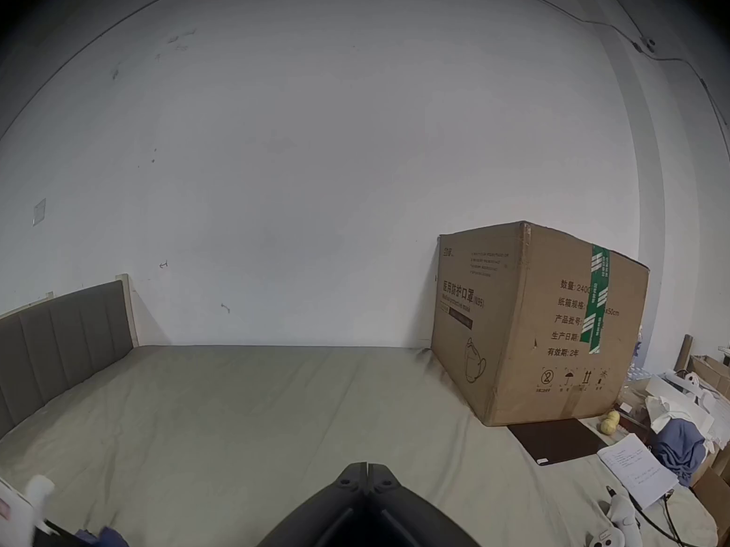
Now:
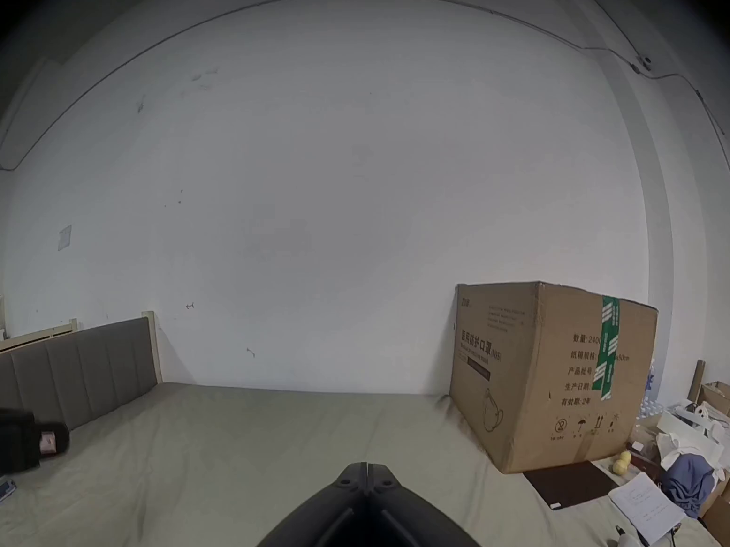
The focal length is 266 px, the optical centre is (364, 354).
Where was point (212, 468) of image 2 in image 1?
[181, 424]
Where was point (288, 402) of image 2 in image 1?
[263, 356]
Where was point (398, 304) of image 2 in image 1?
[377, 254]
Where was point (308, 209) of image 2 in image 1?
[284, 159]
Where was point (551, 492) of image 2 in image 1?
[537, 447]
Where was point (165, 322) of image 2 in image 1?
[139, 283]
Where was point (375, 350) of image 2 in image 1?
[353, 301]
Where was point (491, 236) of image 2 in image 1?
[476, 187]
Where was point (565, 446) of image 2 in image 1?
[551, 399]
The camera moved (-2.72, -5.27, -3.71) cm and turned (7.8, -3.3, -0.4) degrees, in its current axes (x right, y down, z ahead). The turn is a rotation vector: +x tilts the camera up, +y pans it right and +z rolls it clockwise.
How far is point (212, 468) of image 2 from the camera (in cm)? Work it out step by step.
Same point in image 1: (181, 424)
Lens distortion: too large to triangulate
Depth by eye ≈ 58.2 cm
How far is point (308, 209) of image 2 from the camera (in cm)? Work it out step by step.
Same point in image 1: (284, 159)
Lens distortion: too large to triangulate
Depth by eye ≈ 103.1 cm
